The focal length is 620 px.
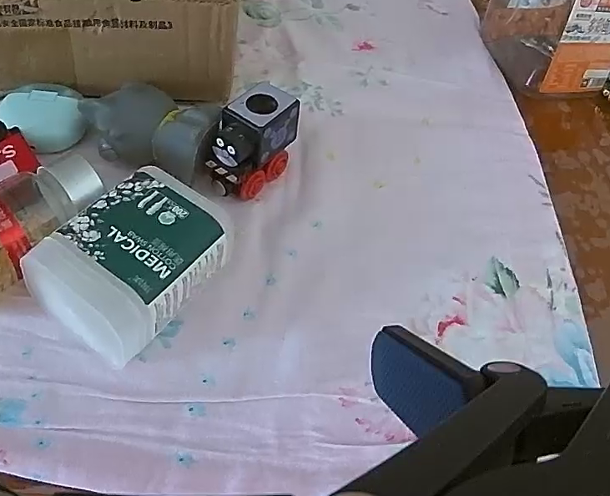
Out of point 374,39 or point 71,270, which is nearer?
point 71,270

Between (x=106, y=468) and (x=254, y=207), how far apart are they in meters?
0.16

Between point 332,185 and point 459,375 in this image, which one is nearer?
point 459,375

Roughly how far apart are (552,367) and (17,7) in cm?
35.4

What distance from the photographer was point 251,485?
0.25m

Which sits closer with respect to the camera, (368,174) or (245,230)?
(245,230)

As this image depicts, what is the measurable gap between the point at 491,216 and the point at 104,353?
23.2 centimetres

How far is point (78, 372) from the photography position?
26.4cm

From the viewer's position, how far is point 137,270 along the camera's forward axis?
0.25 meters

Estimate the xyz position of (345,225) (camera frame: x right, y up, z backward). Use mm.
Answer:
(23, 12, -342)

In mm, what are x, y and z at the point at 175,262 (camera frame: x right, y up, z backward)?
(-55, -7, -263)

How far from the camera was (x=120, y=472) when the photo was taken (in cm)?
24.1

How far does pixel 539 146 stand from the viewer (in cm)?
41.1

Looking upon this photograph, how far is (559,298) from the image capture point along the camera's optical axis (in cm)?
33.4

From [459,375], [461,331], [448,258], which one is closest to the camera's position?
[459,375]

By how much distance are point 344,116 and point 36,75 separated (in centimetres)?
19.8

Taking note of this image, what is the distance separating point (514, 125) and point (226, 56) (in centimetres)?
20.8

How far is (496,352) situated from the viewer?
307 millimetres

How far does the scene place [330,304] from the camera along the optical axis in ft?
1.01

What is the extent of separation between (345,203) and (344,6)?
20.9 centimetres

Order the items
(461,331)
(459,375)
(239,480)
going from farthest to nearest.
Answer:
(461,331) → (239,480) → (459,375)

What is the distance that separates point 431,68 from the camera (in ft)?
1.45

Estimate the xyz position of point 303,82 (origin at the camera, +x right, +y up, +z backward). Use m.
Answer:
(0.001, 0.111, -0.409)
